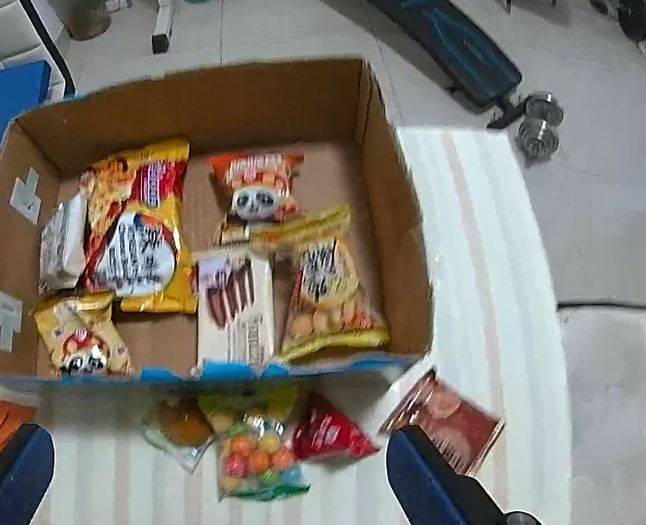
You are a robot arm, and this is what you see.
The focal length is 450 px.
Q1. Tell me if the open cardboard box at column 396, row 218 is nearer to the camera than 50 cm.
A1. yes

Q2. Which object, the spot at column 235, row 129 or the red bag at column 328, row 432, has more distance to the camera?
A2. spot at column 235, row 129

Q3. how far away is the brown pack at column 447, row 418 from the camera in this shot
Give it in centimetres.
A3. 33.8

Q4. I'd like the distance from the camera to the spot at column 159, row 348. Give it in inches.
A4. 14.0

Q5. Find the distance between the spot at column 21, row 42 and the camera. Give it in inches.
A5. 30.9

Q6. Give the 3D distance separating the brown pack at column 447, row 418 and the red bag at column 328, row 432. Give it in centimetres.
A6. 10.1

